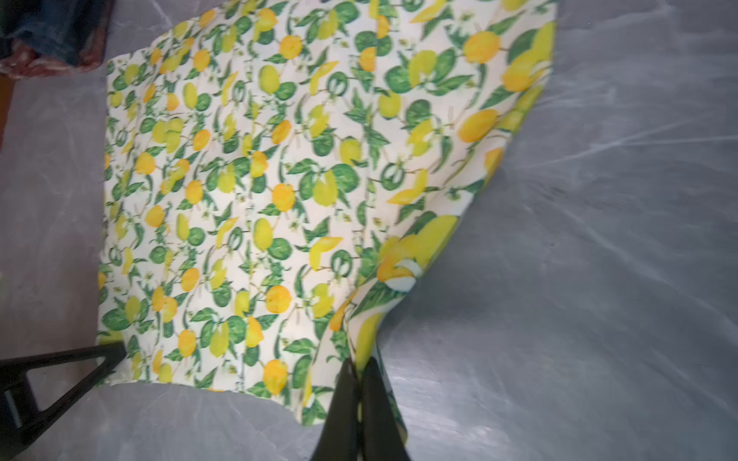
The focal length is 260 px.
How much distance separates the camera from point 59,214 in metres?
0.342

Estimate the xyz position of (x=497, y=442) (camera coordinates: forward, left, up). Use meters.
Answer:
(0.150, -0.080, -0.119)

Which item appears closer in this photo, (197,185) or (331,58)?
(331,58)

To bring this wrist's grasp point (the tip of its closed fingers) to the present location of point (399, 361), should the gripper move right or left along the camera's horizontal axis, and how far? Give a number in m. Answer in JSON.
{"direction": "right", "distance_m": 0.027}

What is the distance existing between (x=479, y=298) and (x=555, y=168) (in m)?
0.088

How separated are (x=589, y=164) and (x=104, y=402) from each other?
46.2 cm

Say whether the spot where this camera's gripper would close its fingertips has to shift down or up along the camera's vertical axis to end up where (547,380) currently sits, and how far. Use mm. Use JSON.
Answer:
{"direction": "down", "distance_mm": 33}

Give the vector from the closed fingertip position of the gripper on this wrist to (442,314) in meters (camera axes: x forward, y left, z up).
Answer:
(0.074, -0.054, -0.005)

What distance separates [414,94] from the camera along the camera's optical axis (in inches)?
7.36

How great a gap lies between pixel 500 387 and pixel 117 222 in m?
0.390

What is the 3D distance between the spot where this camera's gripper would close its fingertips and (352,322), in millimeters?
16

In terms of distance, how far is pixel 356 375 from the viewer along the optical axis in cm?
8.3

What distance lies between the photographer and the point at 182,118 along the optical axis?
0.884ft

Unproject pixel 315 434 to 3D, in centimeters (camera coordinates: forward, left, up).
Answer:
(18.7, 3.2, -14.3)

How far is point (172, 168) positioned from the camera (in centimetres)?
26.5

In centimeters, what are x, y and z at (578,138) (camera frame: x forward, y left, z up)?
(15.5, -13.1, 4.8)

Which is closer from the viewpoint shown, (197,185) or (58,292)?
(197,185)

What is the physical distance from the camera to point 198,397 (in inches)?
8.91

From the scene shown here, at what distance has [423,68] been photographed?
18.6cm

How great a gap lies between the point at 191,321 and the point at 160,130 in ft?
0.631

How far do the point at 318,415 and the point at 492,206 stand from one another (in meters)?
0.179

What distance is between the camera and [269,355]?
0.661 feet

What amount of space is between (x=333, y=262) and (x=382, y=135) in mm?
95

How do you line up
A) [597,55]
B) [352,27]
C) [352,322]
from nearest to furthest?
[352,322] → [597,55] → [352,27]

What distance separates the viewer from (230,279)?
0.222 m

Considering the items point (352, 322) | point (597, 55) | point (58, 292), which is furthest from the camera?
point (58, 292)
